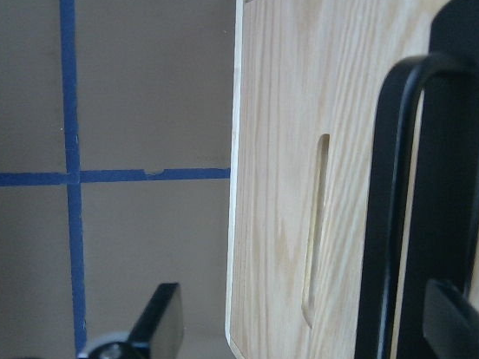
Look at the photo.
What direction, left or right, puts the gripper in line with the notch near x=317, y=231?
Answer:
Right.
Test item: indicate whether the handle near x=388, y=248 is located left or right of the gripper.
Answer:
Right.
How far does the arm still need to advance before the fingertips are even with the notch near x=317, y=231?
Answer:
9.3 centimeters.
